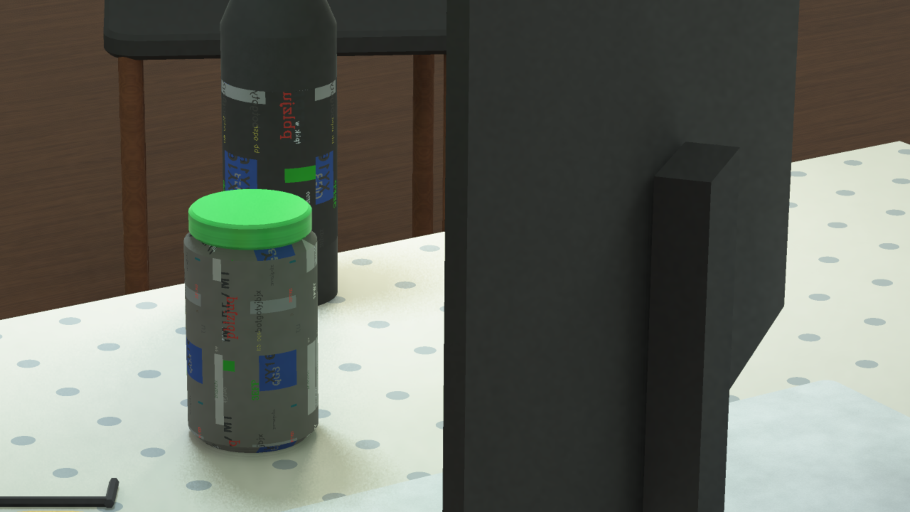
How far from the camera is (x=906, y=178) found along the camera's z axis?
215.4cm

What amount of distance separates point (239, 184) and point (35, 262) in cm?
208.9

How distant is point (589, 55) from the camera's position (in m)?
1.08

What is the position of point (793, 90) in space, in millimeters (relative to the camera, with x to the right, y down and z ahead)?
(179, -87, 1489)

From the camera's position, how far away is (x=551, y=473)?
43.30 inches

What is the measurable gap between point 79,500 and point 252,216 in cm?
18.8

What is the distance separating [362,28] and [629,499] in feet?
6.85

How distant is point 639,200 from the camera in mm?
1189

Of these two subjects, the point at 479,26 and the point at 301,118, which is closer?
the point at 479,26

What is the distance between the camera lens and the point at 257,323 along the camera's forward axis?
5.259ft

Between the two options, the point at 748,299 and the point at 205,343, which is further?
the point at 205,343

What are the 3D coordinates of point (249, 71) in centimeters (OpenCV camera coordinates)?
(-13.2, -11.9, 181.3)

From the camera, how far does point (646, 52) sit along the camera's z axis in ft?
3.84

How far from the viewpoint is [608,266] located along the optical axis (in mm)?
1150

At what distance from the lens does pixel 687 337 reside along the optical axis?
1.22 meters

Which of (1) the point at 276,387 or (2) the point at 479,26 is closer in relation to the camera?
(2) the point at 479,26

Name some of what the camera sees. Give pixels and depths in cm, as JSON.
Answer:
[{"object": "jar", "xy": [251, 320], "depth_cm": 160.2}]

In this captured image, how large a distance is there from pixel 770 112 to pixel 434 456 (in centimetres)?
32.3
